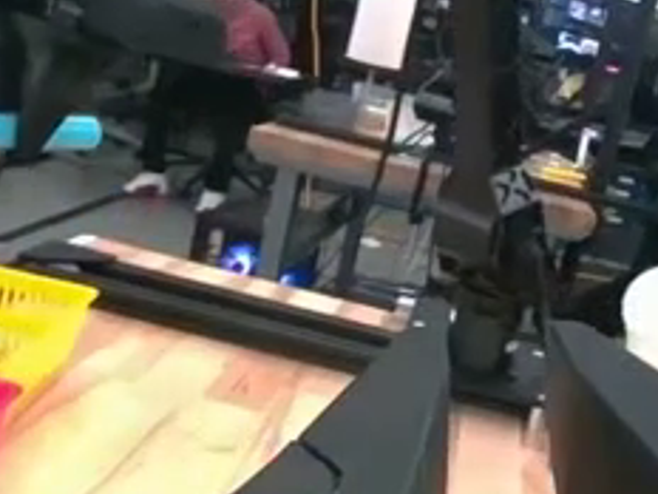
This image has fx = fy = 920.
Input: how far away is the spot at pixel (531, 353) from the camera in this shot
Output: 73.0 centimeters
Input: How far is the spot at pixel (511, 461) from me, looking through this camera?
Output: 61.9 centimeters
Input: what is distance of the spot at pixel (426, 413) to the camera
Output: 8.0 centimeters
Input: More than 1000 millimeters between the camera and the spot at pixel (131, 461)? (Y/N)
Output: N
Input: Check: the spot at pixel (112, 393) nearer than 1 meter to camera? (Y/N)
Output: Y
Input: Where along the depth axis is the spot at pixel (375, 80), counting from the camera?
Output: 247.5 centimeters
